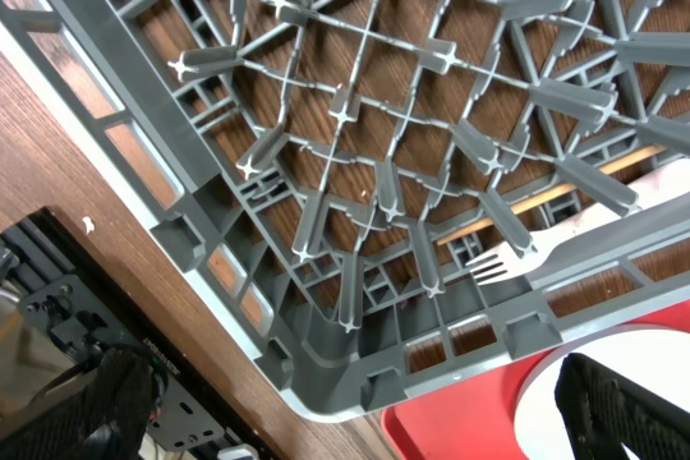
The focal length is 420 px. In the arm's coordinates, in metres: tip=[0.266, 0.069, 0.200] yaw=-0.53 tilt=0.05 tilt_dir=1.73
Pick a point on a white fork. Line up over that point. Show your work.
White fork: at (680, 176)
Going straight down, the gripper lands at: (361, 162)
Offset right in the image ≈ 0.197 m
Offset up in the image ≈ 0.000 m
Image right, in the arm's axes = (cos(yaw), sin(yaw)) = (cos(-0.53), sin(-0.53)) = (0.863, -0.506)
Image up, in the arm's axes = (-sin(yaw), cos(yaw)) = (0.506, 0.863)
Move = offset right · image right + offset up · image up = 0.197 · (0.863, -0.506) + 0.000 · (0.506, 0.863) = (0.170, -0.100) m
New position = tip + move = (0.266, 0.069) + (0.170, -0.100) = (0.436, -0.031) m
Distance to move = √(0.170² + (-0.100)²) = 0.197 m
Lined up already (within 0.02 m)? 0.197 ≥ 0.02, so no
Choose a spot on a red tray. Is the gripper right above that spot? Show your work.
Red tray: at (447, 426)
Going straight down, the gripper lands at: (361, 162)
Offset right in the image ≈ 0.087 m
Offset up in the image ≈ -0.262 m
Image right, in the arm's axes = (cos(yaw), sin(yaw)) = (cos(-0.53), sin(-0.53)) = (0.863, -0.506)
Image up, in the arm's axes = (-sin(yaw), cos(yaw)) = (0.506, 0.863)
Move = offset right · image right + offset up · image up = 0.087 · (0.863, -0.506) + (-0.262) · (0.506, 0.863) = (-0.057, -0.270) m
New position = tip + move = (0.266, 0.069) + (-0.057, -0.270) = (0.209, -0.201) m
Distance to move = √((-0.057)² + (-0.270)²) = 0.276 m
Lined up (within 0.02 m)? 0.276 ≥ 0.02, so no
